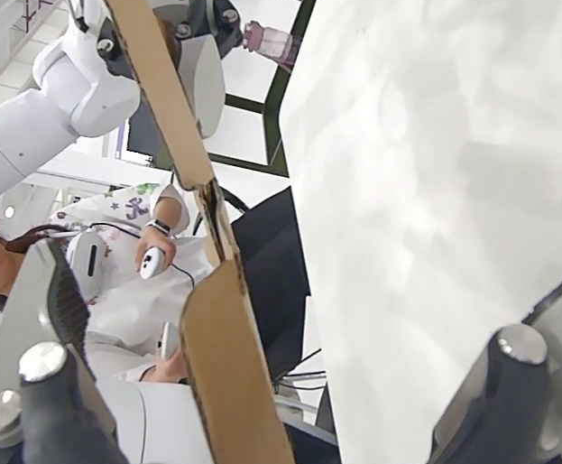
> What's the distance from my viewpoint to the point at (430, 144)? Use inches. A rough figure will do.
Roughly 12 inches.
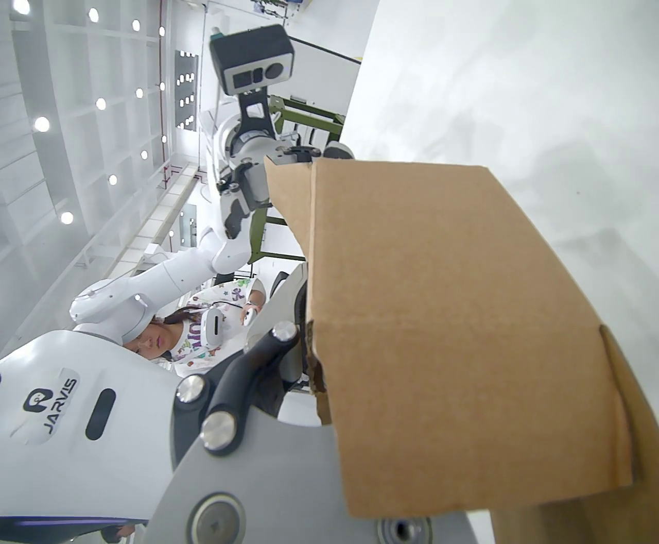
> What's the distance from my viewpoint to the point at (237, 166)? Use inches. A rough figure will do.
Roughly 9 inches.
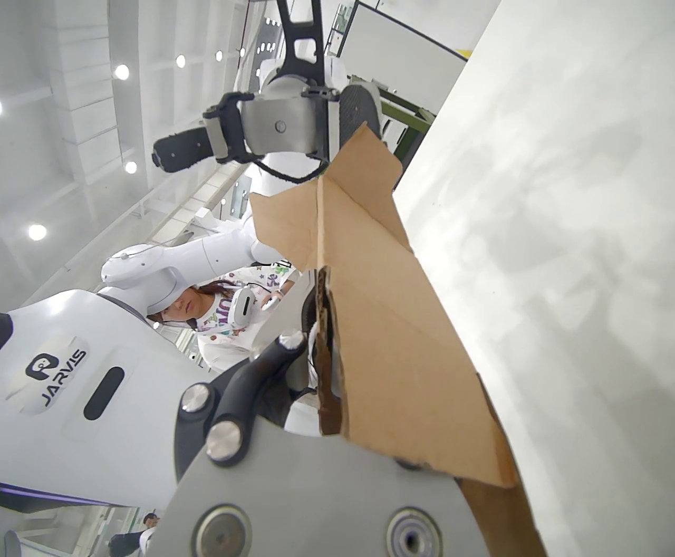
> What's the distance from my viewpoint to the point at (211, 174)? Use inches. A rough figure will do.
Roughly 241 inches.
